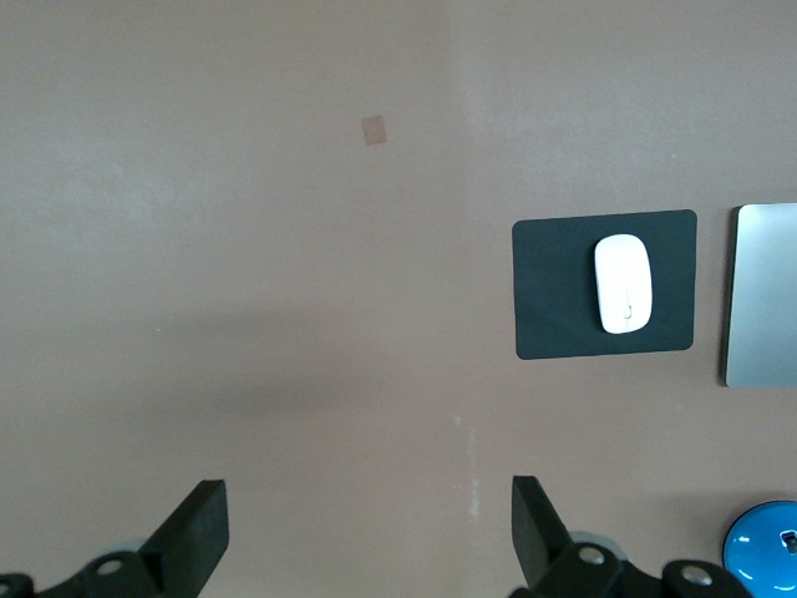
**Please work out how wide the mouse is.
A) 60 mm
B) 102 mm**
A

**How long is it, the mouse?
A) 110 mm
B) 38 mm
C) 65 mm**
A

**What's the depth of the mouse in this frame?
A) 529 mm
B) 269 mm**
A

